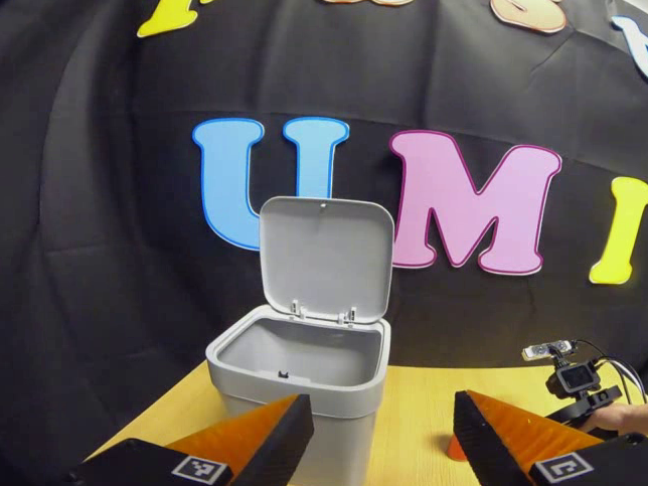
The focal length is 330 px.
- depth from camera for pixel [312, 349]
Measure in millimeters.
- 508 mm
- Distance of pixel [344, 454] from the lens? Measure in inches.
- 12.4 in
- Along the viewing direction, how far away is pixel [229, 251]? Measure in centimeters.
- 70.7 cm
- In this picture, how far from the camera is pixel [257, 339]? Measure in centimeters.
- 46.9 cm
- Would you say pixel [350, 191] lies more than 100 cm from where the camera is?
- No
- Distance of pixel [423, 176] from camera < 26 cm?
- No
